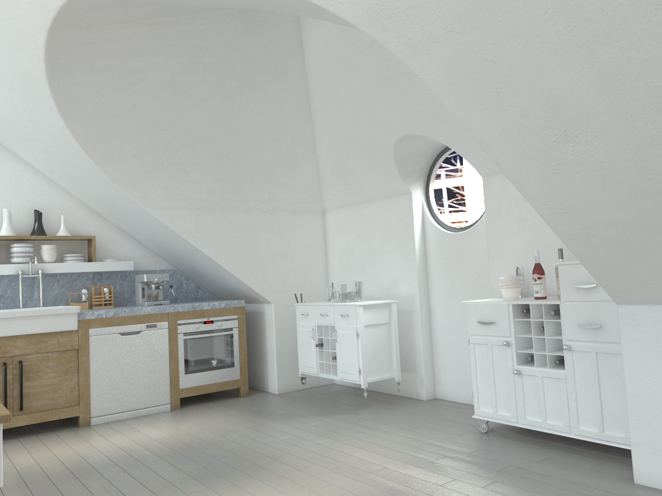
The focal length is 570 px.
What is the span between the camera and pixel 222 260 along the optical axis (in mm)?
5573

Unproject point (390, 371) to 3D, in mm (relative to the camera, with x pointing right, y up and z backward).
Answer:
(521, -1242, -5046)

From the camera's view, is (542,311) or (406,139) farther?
(406,139)

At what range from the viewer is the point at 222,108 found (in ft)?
15.5

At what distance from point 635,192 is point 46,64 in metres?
3.48

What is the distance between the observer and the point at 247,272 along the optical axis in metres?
5.72

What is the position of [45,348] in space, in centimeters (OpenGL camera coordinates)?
(-235, -97, -472)

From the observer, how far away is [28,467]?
377cm

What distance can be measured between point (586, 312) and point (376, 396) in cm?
255

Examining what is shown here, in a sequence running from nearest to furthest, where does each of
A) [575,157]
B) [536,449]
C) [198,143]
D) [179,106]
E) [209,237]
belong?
[575,157]
[536,449]
[179,106]
[198,143]
[209,237]

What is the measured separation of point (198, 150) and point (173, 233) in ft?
2.85

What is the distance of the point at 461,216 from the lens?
136 feet

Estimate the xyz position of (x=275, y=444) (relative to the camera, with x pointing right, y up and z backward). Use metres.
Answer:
(-0.38, -1.49, -3.99)

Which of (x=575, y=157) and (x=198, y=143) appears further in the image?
(x=198, y=143)

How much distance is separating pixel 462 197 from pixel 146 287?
37426mm

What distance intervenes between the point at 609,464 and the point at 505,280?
1.28 m

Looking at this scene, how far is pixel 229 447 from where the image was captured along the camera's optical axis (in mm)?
3972

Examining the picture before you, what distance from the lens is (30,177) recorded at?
565cm

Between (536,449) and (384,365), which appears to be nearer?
(536,449)

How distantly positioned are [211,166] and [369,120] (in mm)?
1523

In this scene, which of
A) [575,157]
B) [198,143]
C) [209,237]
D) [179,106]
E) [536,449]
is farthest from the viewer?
[209,237]

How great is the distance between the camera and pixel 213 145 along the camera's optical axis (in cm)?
506

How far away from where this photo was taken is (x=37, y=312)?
15.3ft
